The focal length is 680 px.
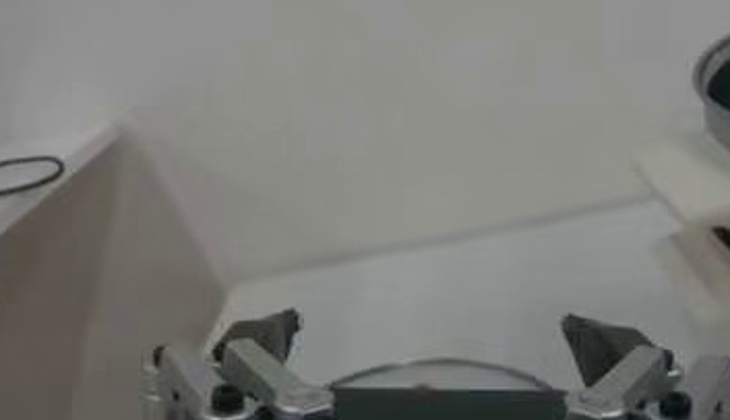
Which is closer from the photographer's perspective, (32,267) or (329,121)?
(329,121)

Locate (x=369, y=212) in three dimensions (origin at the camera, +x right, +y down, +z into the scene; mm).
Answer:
(5, 1, 707)

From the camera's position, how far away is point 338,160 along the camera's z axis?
686 millimetres

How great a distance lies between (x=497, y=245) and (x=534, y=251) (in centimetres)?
4.1

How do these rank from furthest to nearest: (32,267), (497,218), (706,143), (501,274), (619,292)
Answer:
1. (32,267)
2. (497,218)
3. (501,274)
4. (619,292)
5. (706,143)

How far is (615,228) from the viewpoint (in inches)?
25.29

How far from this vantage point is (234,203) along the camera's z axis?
0.718 m

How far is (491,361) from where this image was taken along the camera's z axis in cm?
53.0

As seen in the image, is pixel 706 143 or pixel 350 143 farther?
pixel 350 143

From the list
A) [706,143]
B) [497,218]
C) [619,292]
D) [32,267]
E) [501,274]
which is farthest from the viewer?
[32,267]

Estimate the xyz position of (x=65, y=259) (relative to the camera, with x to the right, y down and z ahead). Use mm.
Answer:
(-326, 53, 767)

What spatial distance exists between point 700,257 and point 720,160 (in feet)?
0.223

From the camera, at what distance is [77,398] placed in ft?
2.793

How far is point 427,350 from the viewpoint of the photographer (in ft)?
1.843

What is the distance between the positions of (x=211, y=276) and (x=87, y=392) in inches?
9.24

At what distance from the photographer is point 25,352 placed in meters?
0.828

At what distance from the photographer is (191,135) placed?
2.262ft

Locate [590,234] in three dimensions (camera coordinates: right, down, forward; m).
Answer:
(0.217, 0.023, 0.644)

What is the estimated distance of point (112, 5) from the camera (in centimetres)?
64.1

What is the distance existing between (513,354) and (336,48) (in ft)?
1.043

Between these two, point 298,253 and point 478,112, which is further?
point 298,253

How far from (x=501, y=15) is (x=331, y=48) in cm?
16.1

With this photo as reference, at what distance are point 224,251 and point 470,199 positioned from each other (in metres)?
0.269
